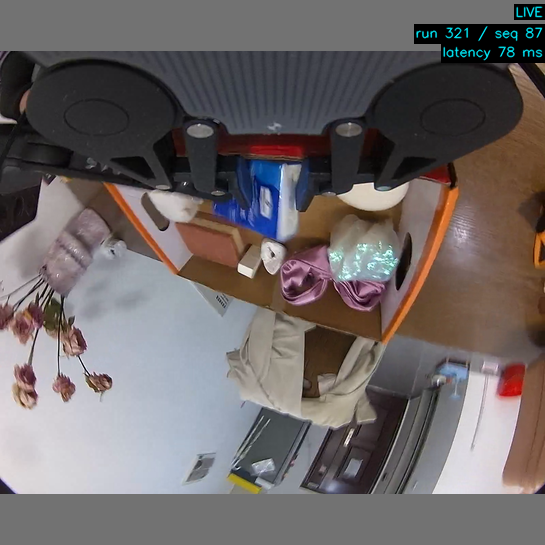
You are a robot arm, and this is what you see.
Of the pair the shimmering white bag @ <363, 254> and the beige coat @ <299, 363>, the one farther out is the beige coat.
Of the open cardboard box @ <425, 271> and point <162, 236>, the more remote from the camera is point <162, 236>.
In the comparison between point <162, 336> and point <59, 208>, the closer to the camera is point <59, 208>.
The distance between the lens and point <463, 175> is fourteen centimetres.
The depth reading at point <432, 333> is thirty-three centimetres.
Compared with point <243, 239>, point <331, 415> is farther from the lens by forty-two centimetres.
